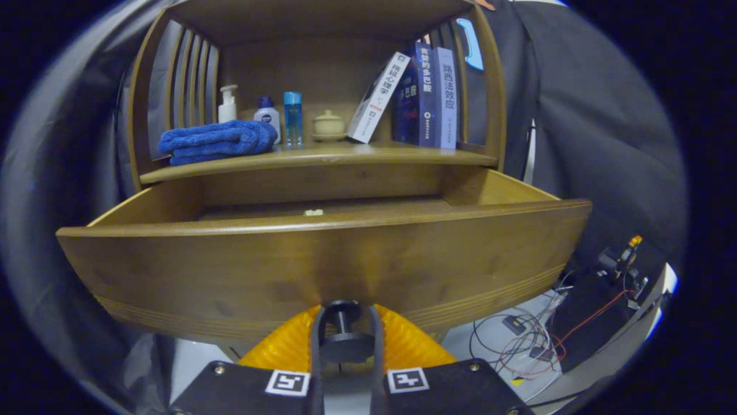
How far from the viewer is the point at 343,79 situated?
21.02 inches

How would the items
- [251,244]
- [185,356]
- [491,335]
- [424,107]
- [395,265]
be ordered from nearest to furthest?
[251,244], [395,265], [424,107], [185,356], [491,335]

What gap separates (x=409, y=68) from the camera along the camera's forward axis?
407 millimetres

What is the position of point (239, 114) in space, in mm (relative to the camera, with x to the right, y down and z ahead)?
(-325, -284, 502)

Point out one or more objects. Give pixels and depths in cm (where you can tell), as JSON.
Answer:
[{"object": "dark round knob", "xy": [343, 327]}, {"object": "wooden drawer", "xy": [321, 269], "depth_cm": 12.0}, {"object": "countertop", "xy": [328, 156], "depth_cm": 26.7}]

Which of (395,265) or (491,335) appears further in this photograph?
(491,335)

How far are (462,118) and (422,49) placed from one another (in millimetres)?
181

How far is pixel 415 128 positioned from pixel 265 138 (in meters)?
0.28

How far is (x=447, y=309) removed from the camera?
156 millimetres

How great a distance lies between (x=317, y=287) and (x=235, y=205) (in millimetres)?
341

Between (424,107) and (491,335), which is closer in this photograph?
(424,107)

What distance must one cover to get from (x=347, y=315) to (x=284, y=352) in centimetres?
5.3

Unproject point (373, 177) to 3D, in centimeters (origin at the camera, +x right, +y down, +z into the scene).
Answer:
(0.9, -6.2, 41.9)

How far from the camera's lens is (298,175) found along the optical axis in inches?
15.26

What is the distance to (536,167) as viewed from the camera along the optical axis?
0.87 meters

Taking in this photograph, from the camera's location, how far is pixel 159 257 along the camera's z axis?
9.7cm

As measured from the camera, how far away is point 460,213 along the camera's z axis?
0.410ft

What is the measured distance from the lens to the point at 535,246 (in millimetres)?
154
